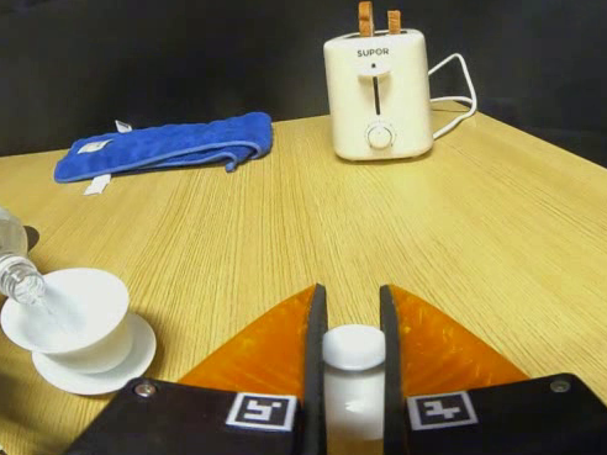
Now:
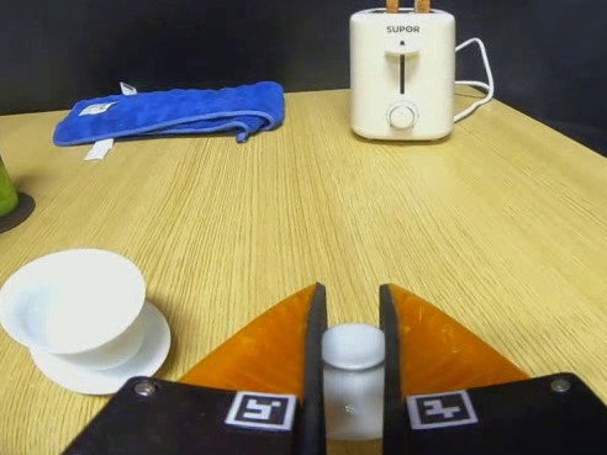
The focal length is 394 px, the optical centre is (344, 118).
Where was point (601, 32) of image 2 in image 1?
[579, 36]
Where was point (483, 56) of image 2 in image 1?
[464, 70]
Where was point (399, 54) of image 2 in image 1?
[371, 77]
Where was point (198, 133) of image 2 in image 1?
[189, 165]
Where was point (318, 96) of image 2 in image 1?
[305, 123]
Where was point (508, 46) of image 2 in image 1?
[490, 58]
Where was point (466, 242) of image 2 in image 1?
[440, 252]
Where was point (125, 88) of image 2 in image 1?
[120, 125]
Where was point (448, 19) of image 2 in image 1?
[418, 38]
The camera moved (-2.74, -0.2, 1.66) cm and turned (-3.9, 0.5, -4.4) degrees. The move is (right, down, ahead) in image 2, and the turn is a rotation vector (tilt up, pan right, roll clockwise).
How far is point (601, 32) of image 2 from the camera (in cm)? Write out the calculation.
Match in image 1: (579, 36)
Lens distortion: too large to triangulate
Depth by eye ≈ 57.7 cm
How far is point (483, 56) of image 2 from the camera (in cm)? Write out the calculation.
Match in image 1: (464, 70)
Lens distortion: too large to triangulate
Depth by eye ≈ 67.9 cm
